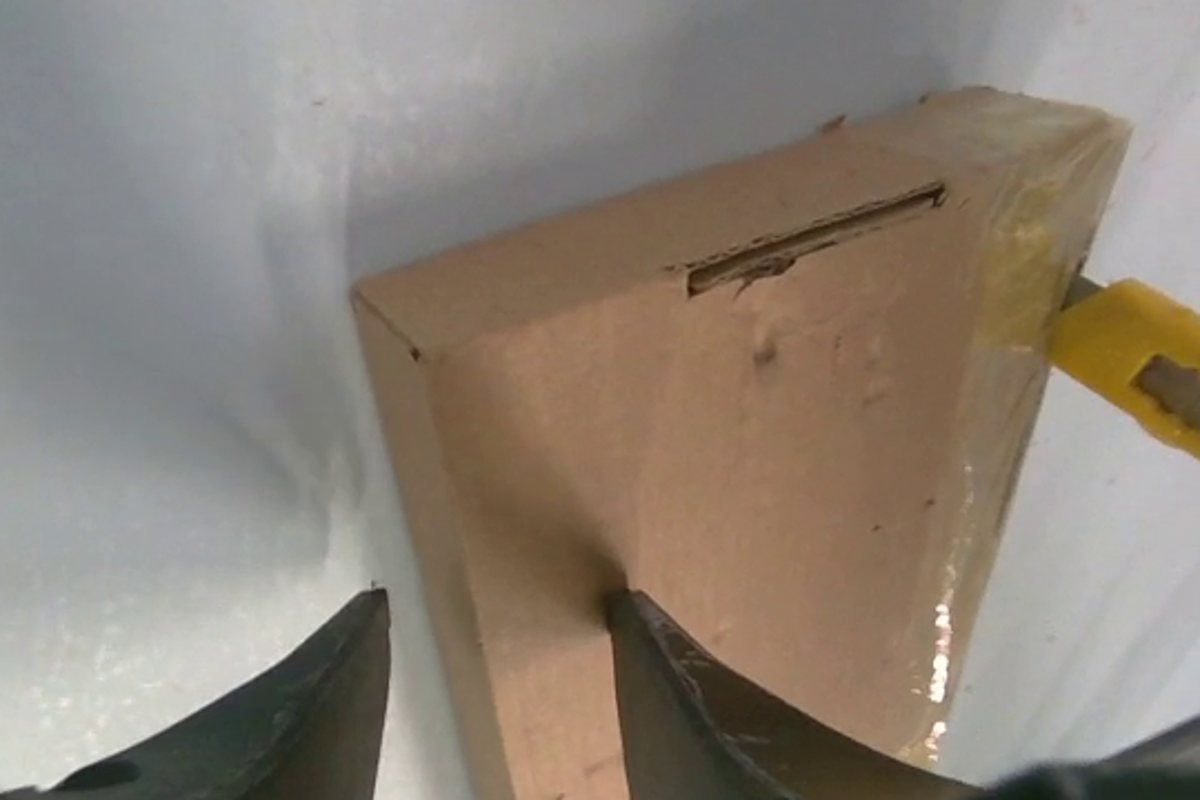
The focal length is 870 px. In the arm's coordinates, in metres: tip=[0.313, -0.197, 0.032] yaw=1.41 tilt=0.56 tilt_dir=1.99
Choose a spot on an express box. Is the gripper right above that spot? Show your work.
Express box: at (723, 483)
Going straight down, the gripper lands at: (496, 592)
Offset right in the image ≈ 0.039 m
Offset up in the image ≈ 0.016 m
Image right, in the arm's axes = (cos(yaw), sin(yaw)) = (cos(1.41), sin(1.41)) = (0.160, 0.987)
Image up, in the arm's axes = (-sin(yaw), cos(yaw)) = (-0.987, 0.160)
Move = offset right × image right + offset up × image up = 0.039 × (0.160, 0.987) + 0.016 × (-0.987, 0.160) = (-0.010, 0.041) m
New position = tip + move = (0.313, -0.197) + (-0.010, 0.041) = (0.303, -0.156) m
Distance to move = √((-0.010)² + 0.041²) = 0.042 m
Lined up (within 0.02 m)? 0.042 ≥ 0.02, so no
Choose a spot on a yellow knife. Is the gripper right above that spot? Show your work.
Yellow knife: at (1134, 350)
Going straight down, the gripper lands at: (496, 592)
Offset right in the image ≈ 0.110 m
Offset up in the image ≈ 0.034 m
Image right, in the arm's axes = (cos(yaw), sin(yaw)) = (cos(1.41), sin(1.41)) = (0.160, 0.987)
Image up, in the arm's axes = (-sin(yaw), cos(yaw)) = (-0.987, 0.160)
Move = offset right × image right + offset up × image up = 0.110 × (0.160, 0.987) + 0.034 × (-0.987, 0.160) = (-0.016, 0.114) m
New position = tip + move = (0.313, -0.197) + (-0.016, 0.114) = (0.297, -0.083) m
Distance to move = √((-0.016)² + 0.114²) = 0.115 m
Lined up (within 0.02 m)? 0.115 ≥ 0.02, so no
